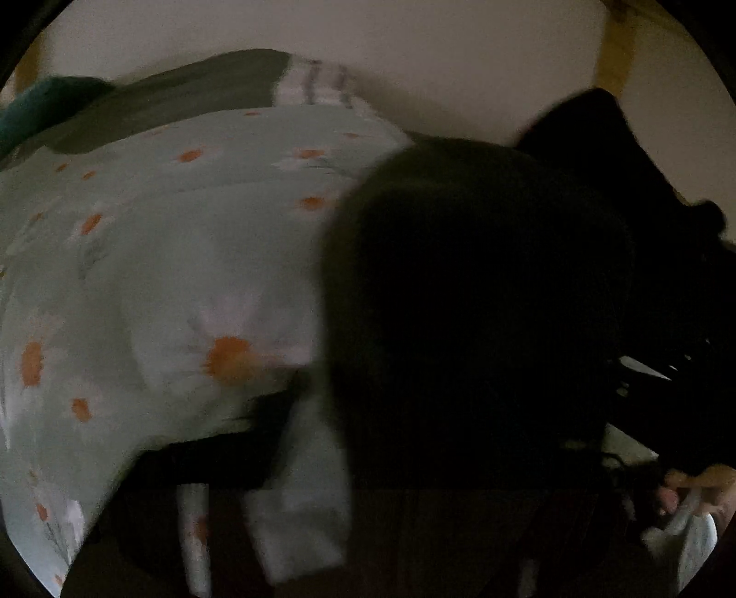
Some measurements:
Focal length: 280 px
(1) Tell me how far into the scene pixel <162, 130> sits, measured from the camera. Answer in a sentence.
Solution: The distance between the lens and pixel <162, 130> is 23.1 centimetres.
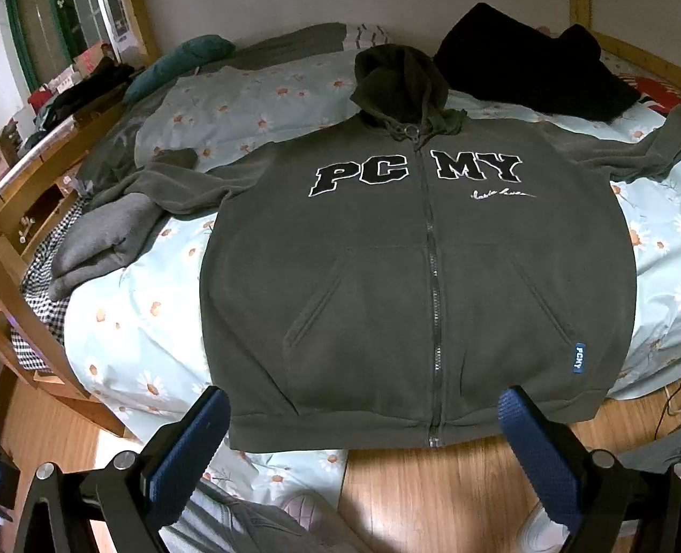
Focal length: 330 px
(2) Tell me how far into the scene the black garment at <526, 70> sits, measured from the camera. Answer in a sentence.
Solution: The distance between the lens and the black garment at <526, 70> is 64.0 centimetres.
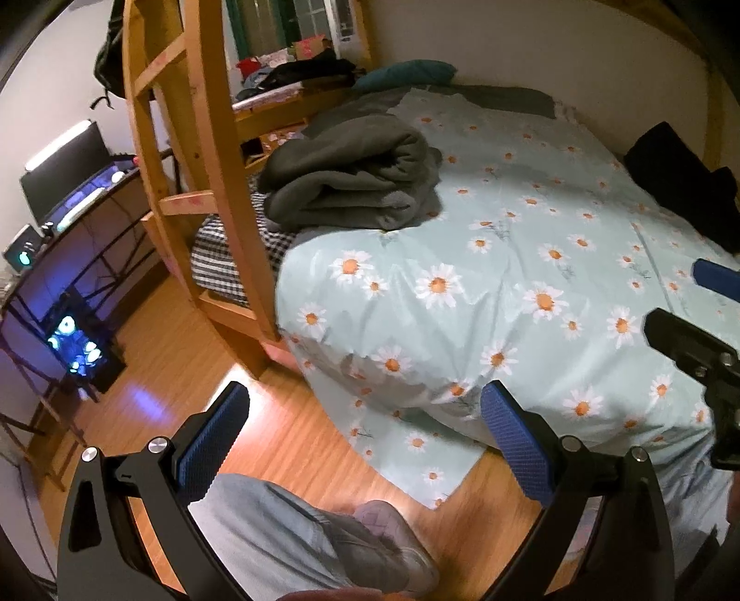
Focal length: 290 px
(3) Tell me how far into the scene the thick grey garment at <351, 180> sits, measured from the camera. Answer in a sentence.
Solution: The distance between the lens and the thick grey garment at <351, 180> is 39.6 centimetres.
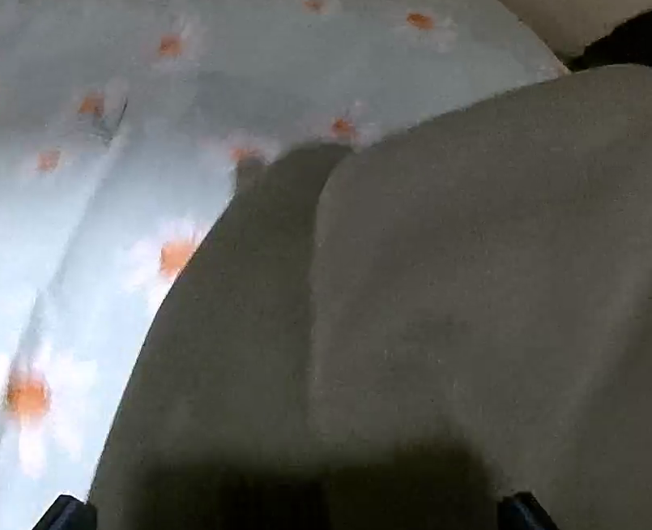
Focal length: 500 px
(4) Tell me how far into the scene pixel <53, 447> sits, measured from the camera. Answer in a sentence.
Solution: The distance between the lens and pixel <53, 447> is 13.9 centimetres.
